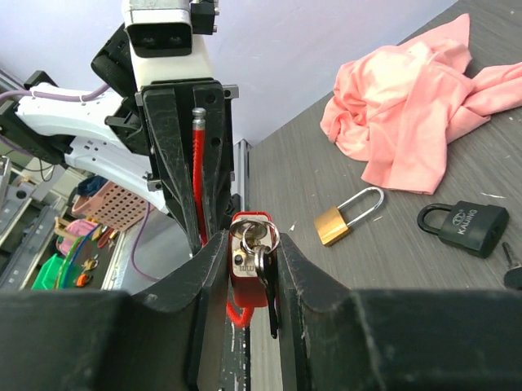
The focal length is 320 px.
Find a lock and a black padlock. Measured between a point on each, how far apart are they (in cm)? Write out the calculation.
Lock: pixel (332, 228), depth ≈ 48.0 cm
Black padlock: pixel (474, 227), depth ≈ 33.5 cm
Gap across the image ≈ 11.8 cm
Depth gap = 48.0 - 33.5 = 14.5 cm
Total distance = √(gap across the image² + depth gap²) = √(11.8² + 14.5²) = 18.7 cm
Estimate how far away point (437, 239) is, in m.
0.382
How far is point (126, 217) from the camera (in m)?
1.058
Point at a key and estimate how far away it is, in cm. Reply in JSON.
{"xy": [514, 274], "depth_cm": 30.3}
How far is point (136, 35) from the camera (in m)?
0.210
